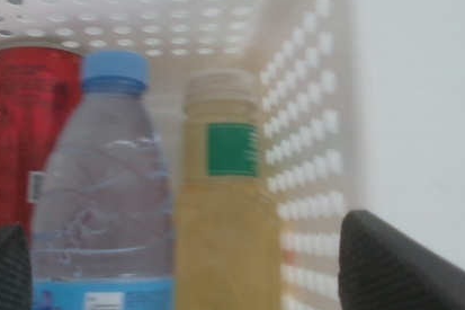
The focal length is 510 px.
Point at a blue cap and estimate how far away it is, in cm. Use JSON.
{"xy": [106, 63], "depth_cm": 23.7}
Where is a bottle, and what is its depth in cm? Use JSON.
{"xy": [103, 232], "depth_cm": 20.7}
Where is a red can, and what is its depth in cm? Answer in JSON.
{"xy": [33, 93], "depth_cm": 26.9}
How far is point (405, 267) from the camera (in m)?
0.09
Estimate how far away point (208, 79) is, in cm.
27.1
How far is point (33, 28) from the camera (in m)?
0.26
